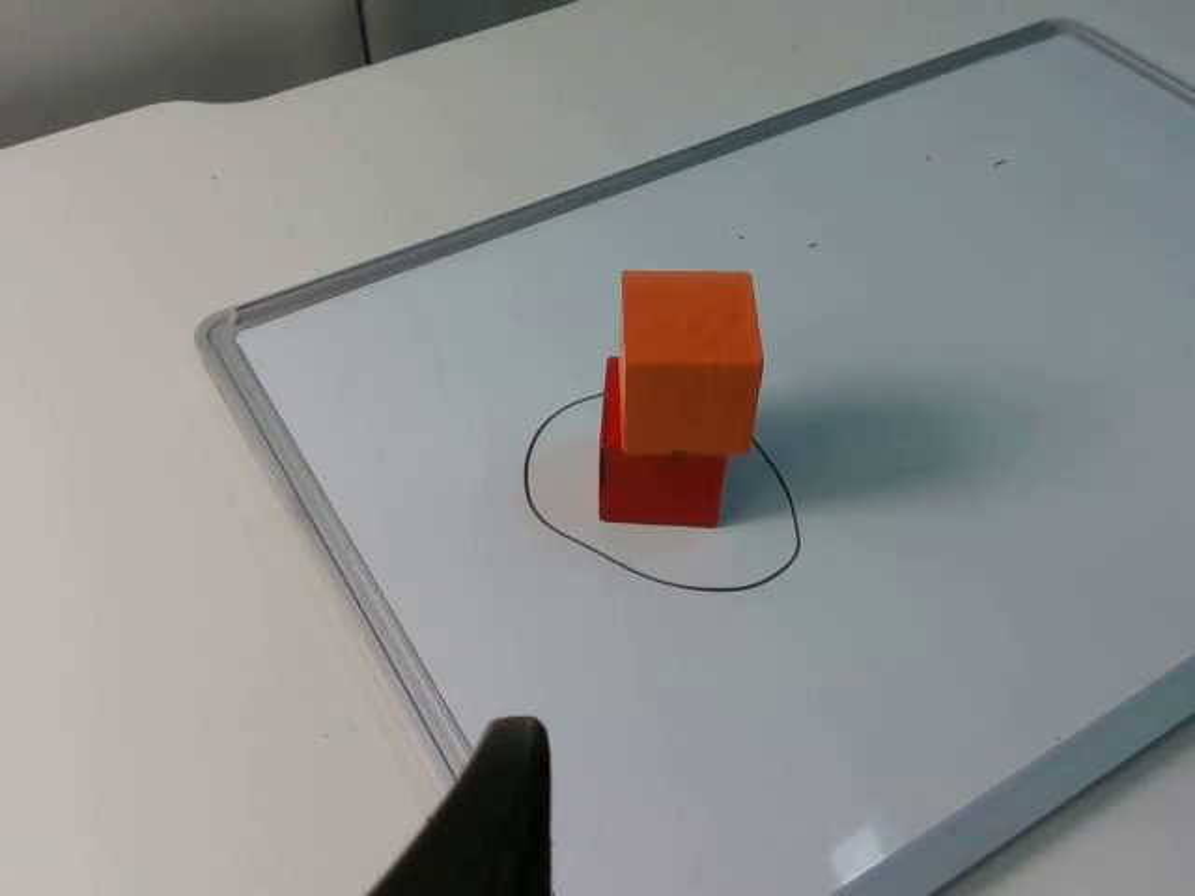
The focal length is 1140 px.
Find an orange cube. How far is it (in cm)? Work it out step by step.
Pixel: (691, 359)
Edges: (689, 452), (693, 273)
Size in pixels = √((693 − 689)² + (452 − 273)²) = 179 px
Physical size ≈ 6.7 cm
Depth = focal length × physical size / size in pixels = 1140 × 6.7 / 179 = 42.7 cm
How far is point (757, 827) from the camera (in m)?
0.392
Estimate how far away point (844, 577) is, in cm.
46.0
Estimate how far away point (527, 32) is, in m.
0.769
